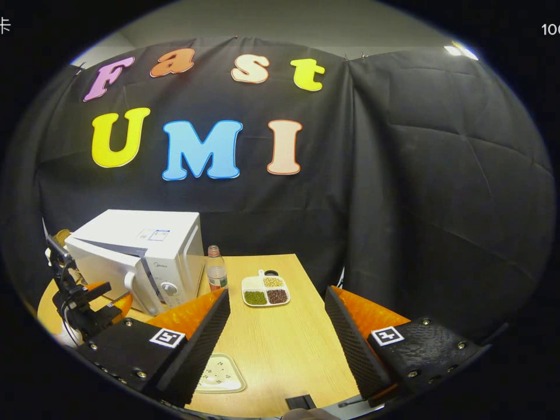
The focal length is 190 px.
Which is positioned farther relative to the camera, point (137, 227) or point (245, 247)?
point (245, 247)

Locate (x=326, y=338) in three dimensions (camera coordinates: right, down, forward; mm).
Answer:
(135, 414, 405)

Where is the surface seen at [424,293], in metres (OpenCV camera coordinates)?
(0.596, 0.381, 0.526)

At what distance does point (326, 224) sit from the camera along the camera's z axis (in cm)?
101.8

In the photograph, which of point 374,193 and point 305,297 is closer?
point 305,297

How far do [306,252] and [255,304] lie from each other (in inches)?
22.44

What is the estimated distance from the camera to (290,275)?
71.4 centimetres

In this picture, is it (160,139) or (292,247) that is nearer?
(160,139)

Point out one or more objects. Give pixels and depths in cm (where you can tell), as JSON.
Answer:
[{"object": "white plate", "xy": [220, 373]}, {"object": "microwave", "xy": [158, 245], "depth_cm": 40.2}, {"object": "small bottle", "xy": [216, 270], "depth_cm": 49.4}]

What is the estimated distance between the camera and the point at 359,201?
83.8cm

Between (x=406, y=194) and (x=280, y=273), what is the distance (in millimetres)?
631

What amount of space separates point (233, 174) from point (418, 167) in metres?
0.795

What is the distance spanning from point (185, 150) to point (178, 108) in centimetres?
24.4

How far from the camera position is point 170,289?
14.92 inches

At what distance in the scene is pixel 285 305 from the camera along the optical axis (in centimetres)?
54.0

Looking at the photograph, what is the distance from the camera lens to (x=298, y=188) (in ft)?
3.061

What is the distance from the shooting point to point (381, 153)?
2.416 feet

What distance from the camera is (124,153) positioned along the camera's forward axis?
24.20 inches
